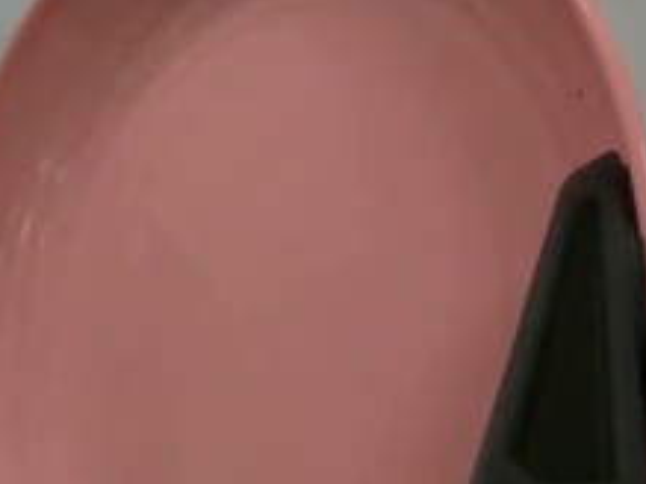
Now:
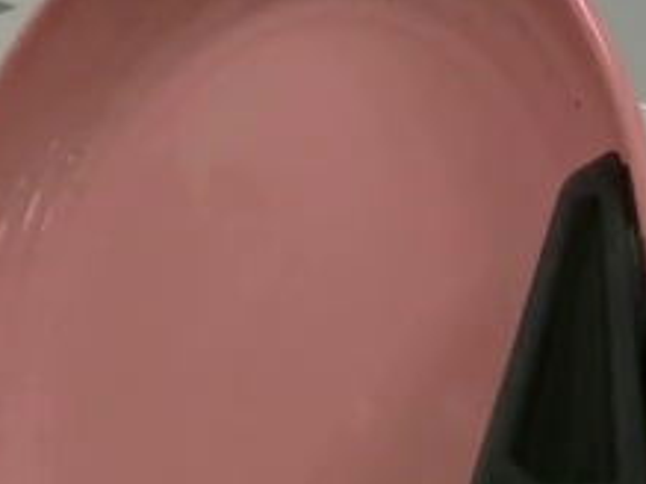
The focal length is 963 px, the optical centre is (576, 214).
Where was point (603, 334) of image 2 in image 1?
on the gripper
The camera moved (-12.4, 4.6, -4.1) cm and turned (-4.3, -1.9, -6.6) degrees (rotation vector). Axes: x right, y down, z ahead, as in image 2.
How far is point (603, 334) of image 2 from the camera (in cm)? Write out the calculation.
Same point in image 1: it moves with the camera, so can't triangulate
Depth by eye: about 9.1 cm
